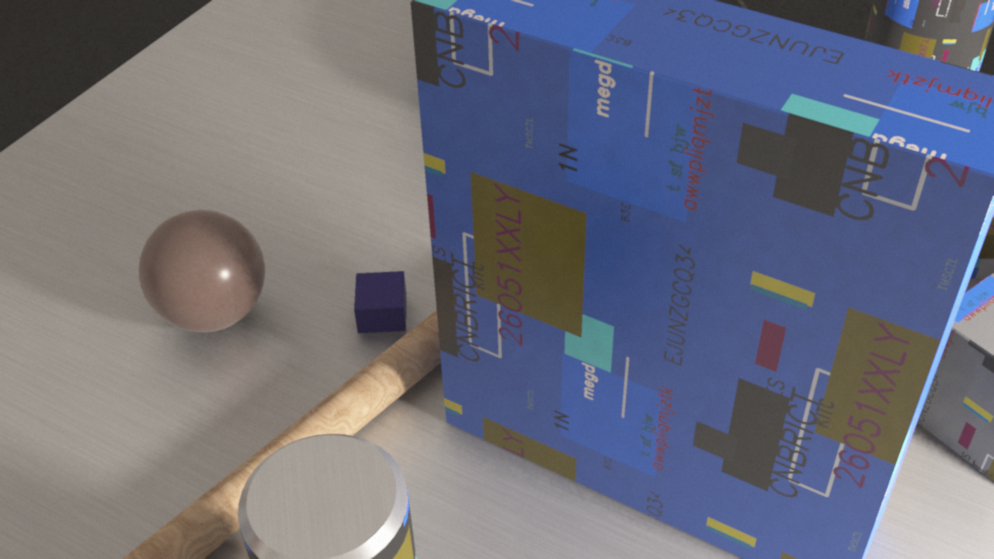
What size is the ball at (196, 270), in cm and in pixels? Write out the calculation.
Physical size: about 6.8 cm
Endpoints: (139, 270), (264, 270)
Size in the image = 264 - 139 = 125 px
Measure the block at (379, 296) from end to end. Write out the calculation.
Physical size: about 3.5 cm
Endpoints: (379, 272), (381, 331)
Size in the image = sqrt((381 - 379)^2 + (331 - 272)^2) = 59 px
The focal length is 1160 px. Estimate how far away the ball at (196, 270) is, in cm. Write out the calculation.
Distance = focal length * physical size / size in the image = 1160 * 6.8 / 125 = 63.1 cm
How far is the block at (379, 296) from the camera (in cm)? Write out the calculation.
Distance = focal length * physical size / size in the image = 1160 * 3.5 / 59 = 68.8 cm
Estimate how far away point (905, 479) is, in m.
0.594
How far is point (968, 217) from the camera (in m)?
0.376
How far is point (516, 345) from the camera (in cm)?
55.0
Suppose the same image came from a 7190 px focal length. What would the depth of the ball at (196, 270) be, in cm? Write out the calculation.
Distance = focal length * physical size / size in the image = 7190 * 6.8 / 125 = 391.1 cm
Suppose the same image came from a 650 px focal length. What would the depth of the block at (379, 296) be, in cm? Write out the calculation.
Distance = focal length * physical size / size in the image = 650 * 3.5 / 59 = 38.6 cm
